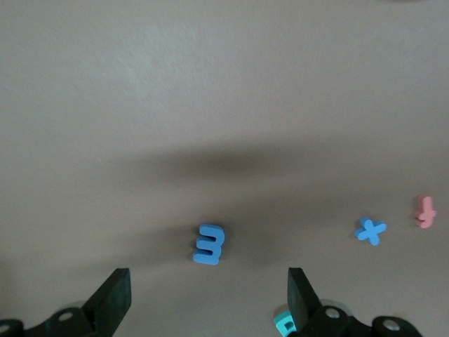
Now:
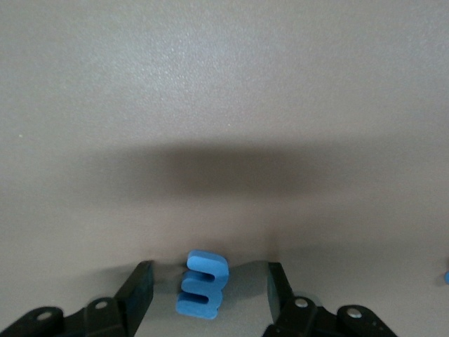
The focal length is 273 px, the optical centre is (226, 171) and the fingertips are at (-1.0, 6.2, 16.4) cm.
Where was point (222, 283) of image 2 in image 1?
[221, 242]
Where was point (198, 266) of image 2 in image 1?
[206, 232]
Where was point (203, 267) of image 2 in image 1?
[209, 233]
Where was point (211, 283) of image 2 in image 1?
[214, 243]
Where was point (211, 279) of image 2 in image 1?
[214, 240]
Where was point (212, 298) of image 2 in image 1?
[215, 252]
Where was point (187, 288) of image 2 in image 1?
[199, 245]
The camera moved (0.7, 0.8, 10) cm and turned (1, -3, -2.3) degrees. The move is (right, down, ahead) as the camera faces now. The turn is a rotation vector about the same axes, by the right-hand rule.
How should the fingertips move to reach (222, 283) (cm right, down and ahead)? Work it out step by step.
Same point in image 1: (221, 242)
Lens distortion: small
Without the rotation = (221, 242) rotated by (-1, 3, 2.3) degrees = (232, 247)
Shift in y = 247 − 283 = -36 px
Pixels from centre = 247 − 171 = 76 px
Depth = (focal length × move down − pixels from centre × move ahead) / shift = (273 × 0.8 − 76 × 10) / (-36) = (218.4 − 760) / (-36) = -541.6 / (-36) = 15.0 cm
Right of the camera = (x − centre x) × depth / focal length = (222 − 226) × 15.0 / 273 = -0.2 cm
Down from the camera = (y − centre y) × depth / focal length = (283 − 171) × 15.0 / 273 = 6.2 cm
From the fingertips = (right, down, depth) − fingertips = (-0.2, 6.2, 15.0) − (-1.0, 6.2, 16.4) = (0.8, 0.0, -1.4) cm
Would closing now pinch that exact spot? yes
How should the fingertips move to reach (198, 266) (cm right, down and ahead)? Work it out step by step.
Same point in image 1: (206, 232)
Lens distortion: small
Without the rotation = (206, 232) rotated by (-1, 3, 2.3) degrees = (218, 236)
Shift in y = 236 − 266 = -30 px
Pixels from centre = 236 − 171 = 65 px
Depth = (focal length × move down − pixels from centre × move ahead) / shift = (273 × 0.8 − 65 × 10) / (-30) = (218.4 − 650) / (-30) = -431.6 / (-30) = 14.4 cm
Right of the camera = (x − centre x) × depth / focal length = (198 − 226) × 14.4 / 273 = -1.5 cm
Down from the camera = (y − centre y) × depth / focal length = (266 − 171) × 14.4 / 273 = 5.0 cm
From the fingertips = (right, down, depth) − fingertips = (-1.5, 5.0, 14.4) − (-1.0, 6.2, 16.4) = (-0.5, -1.2, -2.0) cm
Would closing now pinch that exact spot? maybe
